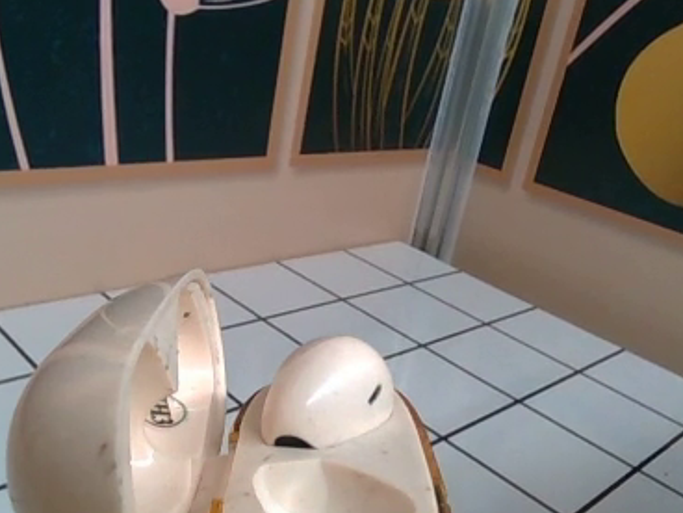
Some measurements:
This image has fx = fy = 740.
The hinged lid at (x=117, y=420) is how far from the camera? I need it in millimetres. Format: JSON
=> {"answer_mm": 65}
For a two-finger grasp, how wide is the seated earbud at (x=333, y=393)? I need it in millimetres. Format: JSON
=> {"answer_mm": 15}
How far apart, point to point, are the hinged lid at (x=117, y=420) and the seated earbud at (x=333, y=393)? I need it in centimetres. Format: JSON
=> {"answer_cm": 2.5}
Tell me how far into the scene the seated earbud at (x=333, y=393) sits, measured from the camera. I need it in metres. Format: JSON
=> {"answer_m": 0.081}
